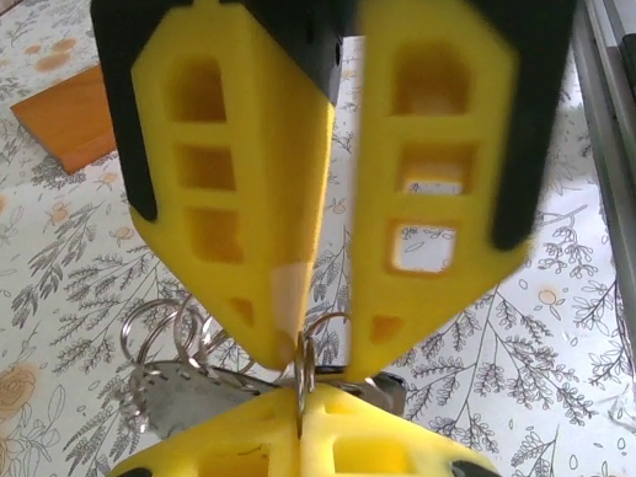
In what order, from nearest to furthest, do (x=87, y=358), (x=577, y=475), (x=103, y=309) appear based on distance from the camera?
1. (x=577, y=475)
2. (x=87, y=358)
3. (x=103, y=309)

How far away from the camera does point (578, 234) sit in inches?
11.57

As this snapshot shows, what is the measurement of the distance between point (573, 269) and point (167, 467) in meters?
0.270

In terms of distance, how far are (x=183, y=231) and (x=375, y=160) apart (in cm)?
3.5

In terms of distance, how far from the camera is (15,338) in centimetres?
27.7

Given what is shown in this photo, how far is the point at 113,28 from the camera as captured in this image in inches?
2.78

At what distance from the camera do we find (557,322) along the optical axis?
0.256 m

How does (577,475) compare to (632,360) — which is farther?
(632,360)

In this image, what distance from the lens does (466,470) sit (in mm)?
63

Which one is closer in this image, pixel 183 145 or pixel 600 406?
pixel 183 145

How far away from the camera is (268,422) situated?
0.251ft

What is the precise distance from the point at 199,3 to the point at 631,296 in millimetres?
279

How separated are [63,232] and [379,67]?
332mm

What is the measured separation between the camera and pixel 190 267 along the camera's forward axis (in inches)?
3.26

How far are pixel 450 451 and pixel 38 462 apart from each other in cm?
23.7

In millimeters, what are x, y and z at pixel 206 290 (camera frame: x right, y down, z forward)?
(-20, 9, 84)

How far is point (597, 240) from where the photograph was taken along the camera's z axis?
29.0 centimetres

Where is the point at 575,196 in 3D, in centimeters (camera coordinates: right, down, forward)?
(16.5, -2.7, 31.5)

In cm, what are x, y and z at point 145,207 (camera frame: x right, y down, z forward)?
(-3.0, -0.5, 8.1)

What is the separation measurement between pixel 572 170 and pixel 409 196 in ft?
1.015

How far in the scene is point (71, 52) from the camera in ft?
1.739

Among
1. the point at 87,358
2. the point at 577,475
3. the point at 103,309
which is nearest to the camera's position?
the point at 577,475

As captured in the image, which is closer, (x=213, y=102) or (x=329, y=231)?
(x=213, y=102)
